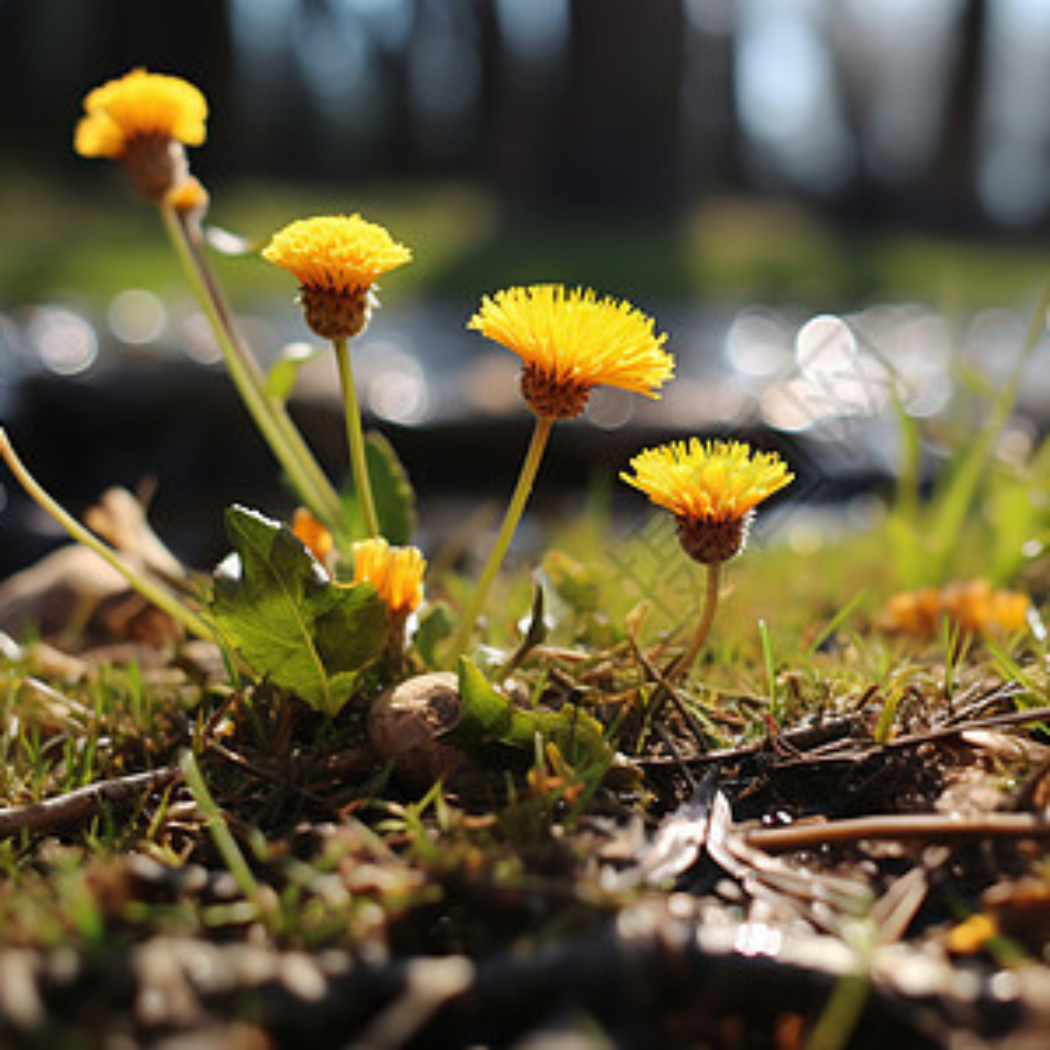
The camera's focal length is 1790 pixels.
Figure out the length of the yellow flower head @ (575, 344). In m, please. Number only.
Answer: 0.026
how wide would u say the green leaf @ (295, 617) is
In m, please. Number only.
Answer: 0.019
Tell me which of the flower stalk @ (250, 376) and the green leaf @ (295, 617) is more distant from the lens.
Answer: flower stalk
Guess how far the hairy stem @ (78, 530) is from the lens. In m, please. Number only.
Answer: 0.244
